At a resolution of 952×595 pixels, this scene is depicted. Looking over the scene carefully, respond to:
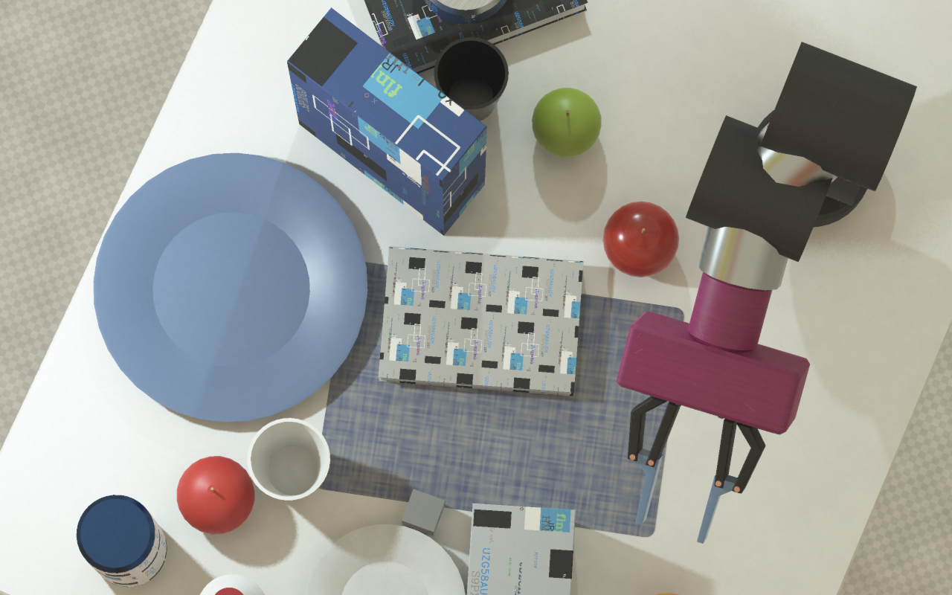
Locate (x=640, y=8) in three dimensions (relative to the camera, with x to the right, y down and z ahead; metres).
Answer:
(0.149, -0.261, 2.951)

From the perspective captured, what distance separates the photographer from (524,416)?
2.88 metres

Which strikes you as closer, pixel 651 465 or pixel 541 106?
pixel 651 465

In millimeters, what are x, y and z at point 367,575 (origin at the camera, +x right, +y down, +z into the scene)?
(-94, 242, 2849)

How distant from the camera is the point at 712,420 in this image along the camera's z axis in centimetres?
288.0

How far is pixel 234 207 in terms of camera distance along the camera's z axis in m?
2.91

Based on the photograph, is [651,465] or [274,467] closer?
[651,465]

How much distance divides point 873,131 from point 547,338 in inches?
21.69

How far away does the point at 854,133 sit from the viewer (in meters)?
2.40

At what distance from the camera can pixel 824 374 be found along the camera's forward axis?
2.89 metres

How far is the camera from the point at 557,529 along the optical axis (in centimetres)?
278.2

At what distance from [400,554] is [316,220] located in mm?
306

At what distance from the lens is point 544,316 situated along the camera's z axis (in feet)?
9.44

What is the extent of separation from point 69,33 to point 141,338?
111.5 cm

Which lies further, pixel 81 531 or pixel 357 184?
pixel 357 184

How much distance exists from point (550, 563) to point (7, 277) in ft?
4.18

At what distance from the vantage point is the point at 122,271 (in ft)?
9.48
